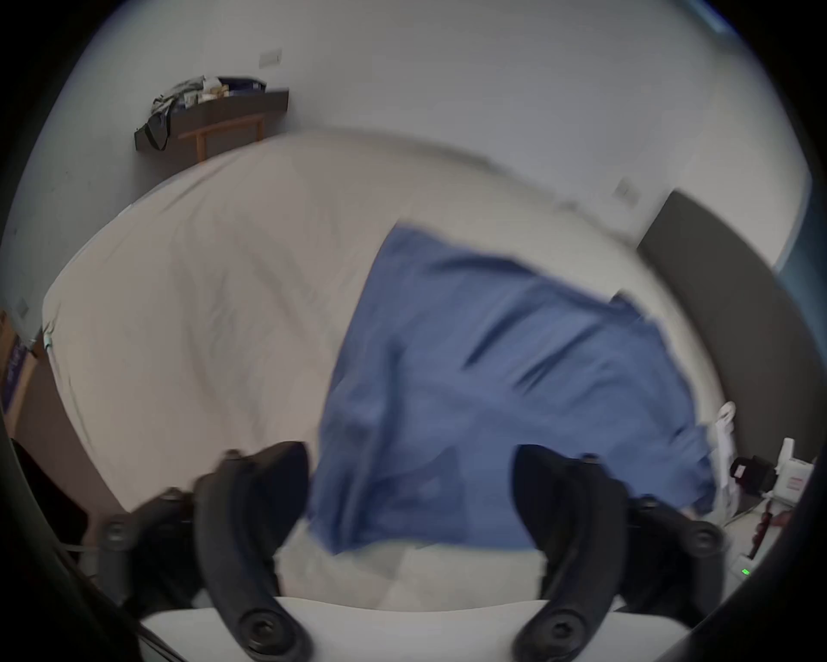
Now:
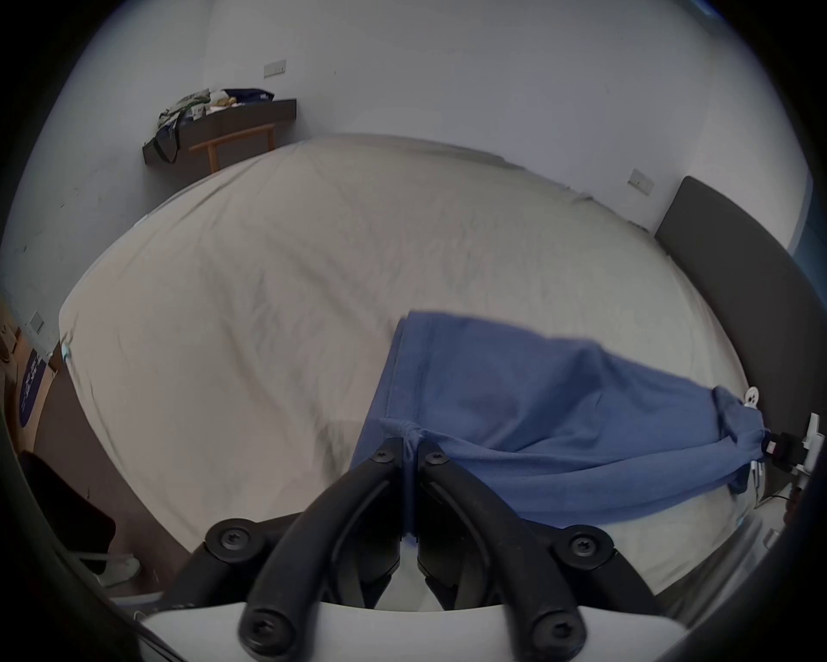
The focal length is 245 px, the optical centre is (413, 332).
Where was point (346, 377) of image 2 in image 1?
[287, 382]
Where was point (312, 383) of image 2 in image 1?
[256, 386]
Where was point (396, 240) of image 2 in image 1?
[358, 243]
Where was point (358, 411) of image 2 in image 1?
[295, 416]
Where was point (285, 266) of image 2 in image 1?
[246, 267]
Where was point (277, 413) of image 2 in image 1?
[224, 412]
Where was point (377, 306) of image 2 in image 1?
[326, 312]
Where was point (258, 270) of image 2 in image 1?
[221, 270]
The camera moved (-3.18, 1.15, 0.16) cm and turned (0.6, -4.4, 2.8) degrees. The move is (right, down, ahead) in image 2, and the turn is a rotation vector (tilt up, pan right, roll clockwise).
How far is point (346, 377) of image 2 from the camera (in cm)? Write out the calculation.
Same point in image 1: (287, 382)
Lens distortion: too large to triangulate
Estimated depth ≈ 17.6 cm
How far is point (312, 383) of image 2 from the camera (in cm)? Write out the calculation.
Same point in image 1: (256, 386)
Lens distortion: too large to triangulate
Estimated depth ≈ 16.8 cm
